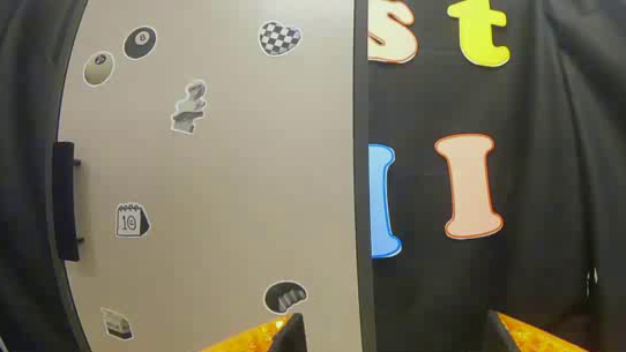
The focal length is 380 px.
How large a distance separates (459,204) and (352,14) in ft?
2.71

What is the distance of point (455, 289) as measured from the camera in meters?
1.05

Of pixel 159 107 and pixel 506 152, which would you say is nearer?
pixel 159 107

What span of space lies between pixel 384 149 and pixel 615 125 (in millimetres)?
672

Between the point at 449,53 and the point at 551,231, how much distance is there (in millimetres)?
751

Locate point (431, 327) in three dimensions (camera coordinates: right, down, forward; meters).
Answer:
(0.355, 0.560, 1.054)

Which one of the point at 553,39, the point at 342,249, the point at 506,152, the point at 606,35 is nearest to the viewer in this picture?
the point at 342,249

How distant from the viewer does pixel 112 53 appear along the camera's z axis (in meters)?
0.39

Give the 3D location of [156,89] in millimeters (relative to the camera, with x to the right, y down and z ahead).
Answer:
(-184, -108, 388)

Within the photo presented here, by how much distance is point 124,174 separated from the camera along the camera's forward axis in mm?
387

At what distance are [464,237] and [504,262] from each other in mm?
154

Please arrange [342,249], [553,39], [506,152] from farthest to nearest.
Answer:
[506,152], [553,39], [342,249]

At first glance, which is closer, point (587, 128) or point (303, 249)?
point (303, 249)

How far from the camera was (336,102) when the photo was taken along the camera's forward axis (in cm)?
38.1

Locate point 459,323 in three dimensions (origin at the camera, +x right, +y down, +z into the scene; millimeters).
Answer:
(447, 554, 1041)

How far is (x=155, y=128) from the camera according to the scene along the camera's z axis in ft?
1.27

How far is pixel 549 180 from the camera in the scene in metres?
0.83

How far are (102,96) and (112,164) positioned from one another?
0.309 ft

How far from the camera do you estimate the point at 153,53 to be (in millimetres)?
390

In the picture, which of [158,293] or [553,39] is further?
[553,39]

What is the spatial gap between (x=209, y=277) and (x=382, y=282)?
79.5 cm

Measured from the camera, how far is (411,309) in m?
1.06

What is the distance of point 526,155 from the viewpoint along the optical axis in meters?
0.92
